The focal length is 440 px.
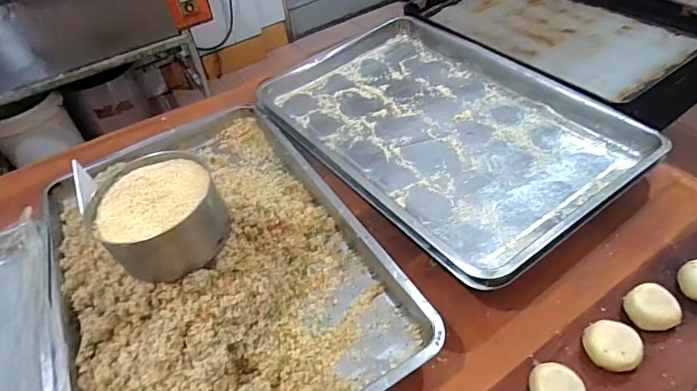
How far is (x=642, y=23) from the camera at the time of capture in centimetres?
100.7

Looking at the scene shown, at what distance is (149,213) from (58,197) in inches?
13.12

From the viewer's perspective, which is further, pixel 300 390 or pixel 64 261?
pixel 64 261

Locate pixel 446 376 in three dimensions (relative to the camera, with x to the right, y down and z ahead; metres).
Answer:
(0.110, 0.202, 0.488)

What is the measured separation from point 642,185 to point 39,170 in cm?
105.4

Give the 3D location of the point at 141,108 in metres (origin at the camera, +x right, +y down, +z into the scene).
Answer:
(-0.919, -0.387, 1.936)

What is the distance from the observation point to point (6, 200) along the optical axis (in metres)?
0.802

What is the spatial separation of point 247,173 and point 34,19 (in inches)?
43.63

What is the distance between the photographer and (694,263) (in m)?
0.518

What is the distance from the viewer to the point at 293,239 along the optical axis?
0.587 meters

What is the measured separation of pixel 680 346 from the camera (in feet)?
1.579

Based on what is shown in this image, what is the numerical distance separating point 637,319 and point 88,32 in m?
1.672

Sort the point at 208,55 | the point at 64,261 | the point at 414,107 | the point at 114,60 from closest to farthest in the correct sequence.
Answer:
the point at 64,261 < the point at 414,107 < the point at 114,60 < the point at 208,55

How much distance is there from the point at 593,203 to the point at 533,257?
0.119m

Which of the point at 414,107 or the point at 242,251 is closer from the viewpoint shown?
the point at 242,251

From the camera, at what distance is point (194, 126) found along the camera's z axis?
2.673 feet

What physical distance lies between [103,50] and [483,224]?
1.482 metres

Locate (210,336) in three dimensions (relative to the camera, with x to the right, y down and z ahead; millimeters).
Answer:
(-152, 156, 480)

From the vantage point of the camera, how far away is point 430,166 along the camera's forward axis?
691 millimetres

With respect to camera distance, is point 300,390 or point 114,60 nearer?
point 300,390

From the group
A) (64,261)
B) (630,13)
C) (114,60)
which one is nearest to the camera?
(64,261)

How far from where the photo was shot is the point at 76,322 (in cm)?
54.4

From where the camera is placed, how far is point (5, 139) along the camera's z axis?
5.240 feet
